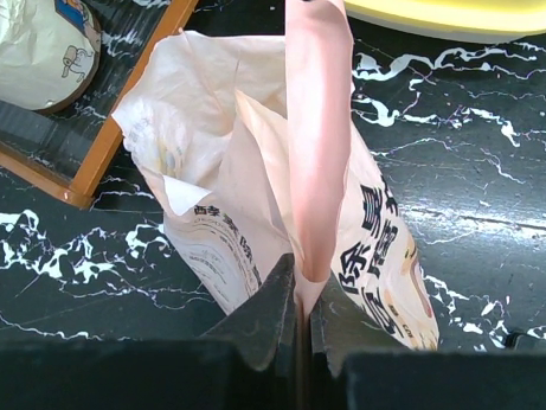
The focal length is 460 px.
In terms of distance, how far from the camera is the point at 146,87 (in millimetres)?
212

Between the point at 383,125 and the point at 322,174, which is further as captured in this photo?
the point at 383,125

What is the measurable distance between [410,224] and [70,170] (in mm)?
316

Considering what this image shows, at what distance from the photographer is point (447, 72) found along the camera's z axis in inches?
14.88

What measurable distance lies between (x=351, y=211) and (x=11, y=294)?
0.399 meters

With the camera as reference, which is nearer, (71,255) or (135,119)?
(135,119)

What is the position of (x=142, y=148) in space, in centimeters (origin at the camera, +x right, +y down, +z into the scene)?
(-5.7, -2.5, 20.7)

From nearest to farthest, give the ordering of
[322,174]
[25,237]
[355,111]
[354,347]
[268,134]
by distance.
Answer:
[354,347], [322,174], [268,134], [355,111], [25,237]

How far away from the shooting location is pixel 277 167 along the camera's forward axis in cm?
13.2

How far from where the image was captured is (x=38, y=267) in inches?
17.59

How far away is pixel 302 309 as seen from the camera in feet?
0.328

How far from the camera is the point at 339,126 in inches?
4.07

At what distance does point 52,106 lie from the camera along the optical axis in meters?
0.424

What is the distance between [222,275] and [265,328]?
109mm

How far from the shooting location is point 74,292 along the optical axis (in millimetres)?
435

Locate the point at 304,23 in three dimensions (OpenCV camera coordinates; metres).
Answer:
(0.007, -0.042, 0.106)

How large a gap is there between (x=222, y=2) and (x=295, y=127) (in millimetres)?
373

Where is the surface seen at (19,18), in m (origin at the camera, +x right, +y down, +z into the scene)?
(-0.175, -0.130, 0.333)

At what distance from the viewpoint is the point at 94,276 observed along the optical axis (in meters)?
0.432

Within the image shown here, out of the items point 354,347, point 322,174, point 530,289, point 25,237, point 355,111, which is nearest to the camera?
point 354,347

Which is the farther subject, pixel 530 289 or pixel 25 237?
pixel 25 237

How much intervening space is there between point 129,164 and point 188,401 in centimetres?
42.7

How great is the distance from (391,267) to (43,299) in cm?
35.5
